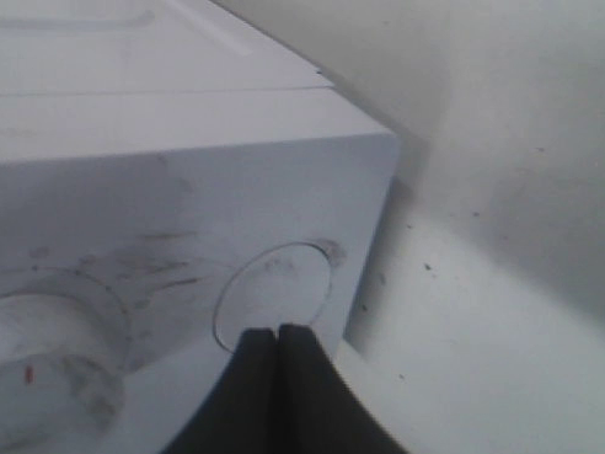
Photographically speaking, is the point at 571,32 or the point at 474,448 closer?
the point at 571,32

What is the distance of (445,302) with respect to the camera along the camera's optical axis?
0.17 meters

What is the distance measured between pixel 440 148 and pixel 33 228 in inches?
4.17

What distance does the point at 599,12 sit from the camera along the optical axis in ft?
0.42

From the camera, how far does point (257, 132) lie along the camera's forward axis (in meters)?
0.13

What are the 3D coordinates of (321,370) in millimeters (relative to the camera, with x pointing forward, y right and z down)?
(98, 3, 23)

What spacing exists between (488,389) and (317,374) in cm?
8.4

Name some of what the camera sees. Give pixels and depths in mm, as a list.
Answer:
- flat round button (277, 283): 154 mm
- scuffed knob (14, 383): 106 mm

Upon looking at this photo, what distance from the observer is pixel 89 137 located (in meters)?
0.11

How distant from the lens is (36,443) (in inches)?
4.56

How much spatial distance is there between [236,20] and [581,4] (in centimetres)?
12.4

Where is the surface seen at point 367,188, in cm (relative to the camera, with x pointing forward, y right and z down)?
(15.5, 1.6, -1.0)

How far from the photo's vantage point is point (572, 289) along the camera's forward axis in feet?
0.46

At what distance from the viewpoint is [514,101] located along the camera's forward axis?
14.7 cm

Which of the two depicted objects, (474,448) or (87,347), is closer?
(87,347)

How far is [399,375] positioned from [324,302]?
4.3 centimetres

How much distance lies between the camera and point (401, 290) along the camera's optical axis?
188 millimetres
